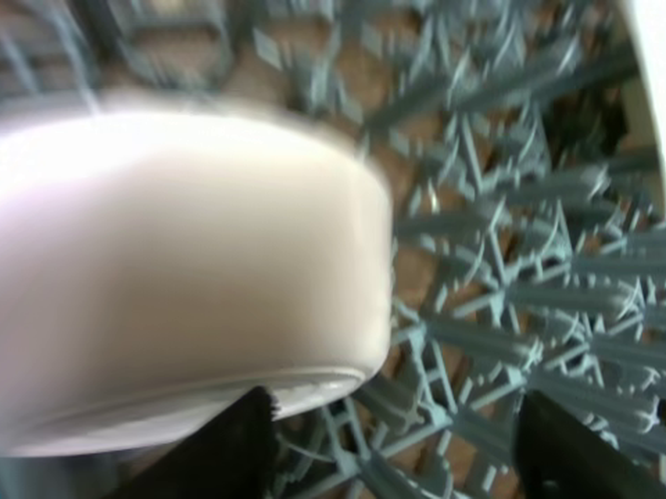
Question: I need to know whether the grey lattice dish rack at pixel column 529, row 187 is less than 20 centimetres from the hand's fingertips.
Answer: Yes.

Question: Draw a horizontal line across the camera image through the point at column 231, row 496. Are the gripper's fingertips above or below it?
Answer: Above.

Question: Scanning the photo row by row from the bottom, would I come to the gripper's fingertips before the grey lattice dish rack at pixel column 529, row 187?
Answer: Yes.

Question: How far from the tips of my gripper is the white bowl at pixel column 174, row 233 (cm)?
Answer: Approximately 6.0 centimetres.

